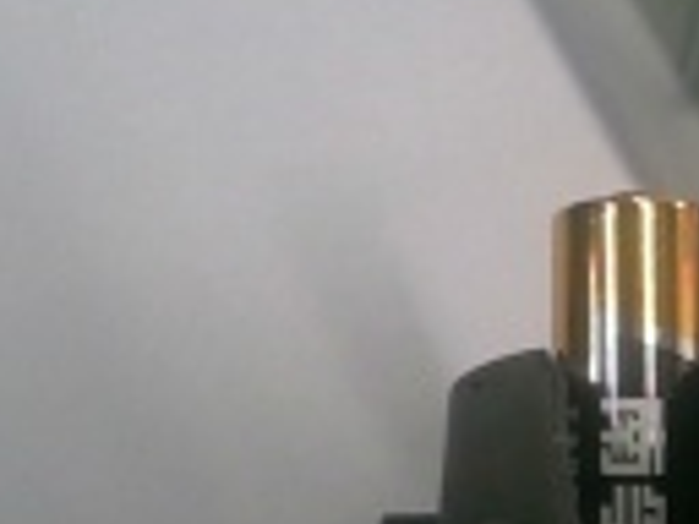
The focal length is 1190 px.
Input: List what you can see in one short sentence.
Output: I can see a black-and-gold battery, a dark gripper-like part beside it, and a pale grey surface behind them.
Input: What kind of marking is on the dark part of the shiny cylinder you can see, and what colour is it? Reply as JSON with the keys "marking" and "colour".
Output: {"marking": "blocky printed marks", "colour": "white"}
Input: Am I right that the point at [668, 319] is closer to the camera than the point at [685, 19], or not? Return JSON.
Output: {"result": true}
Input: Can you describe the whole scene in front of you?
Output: A battery with a shiny end stands at the lower right, next to a dark, rounded part that looks like a gripper finger. Most of the view is a plain, pale surface with a soft shadow on it. The image is blurry, and a darker grey band with a bit of green shows in the upper right corner.
